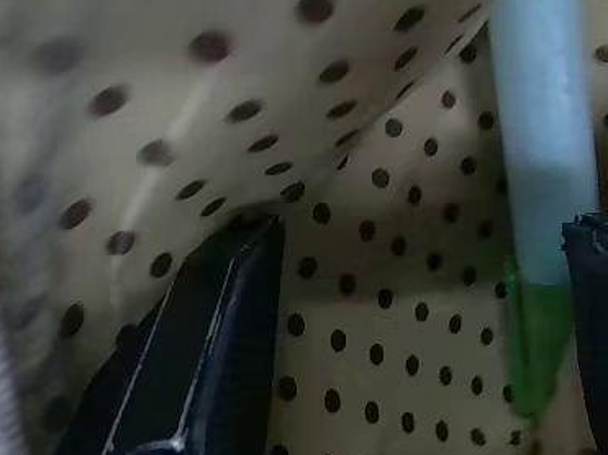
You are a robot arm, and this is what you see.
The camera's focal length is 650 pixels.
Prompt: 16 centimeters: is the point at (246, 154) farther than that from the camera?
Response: No

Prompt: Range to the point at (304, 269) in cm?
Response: 11.7 centimeters

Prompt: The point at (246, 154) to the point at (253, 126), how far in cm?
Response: 0.5 centimeters

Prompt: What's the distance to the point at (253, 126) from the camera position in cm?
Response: 7.5 centimeters

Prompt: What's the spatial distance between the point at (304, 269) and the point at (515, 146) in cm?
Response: 4.3 centimeters

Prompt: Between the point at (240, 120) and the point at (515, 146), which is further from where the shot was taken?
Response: The point at (515, 146)

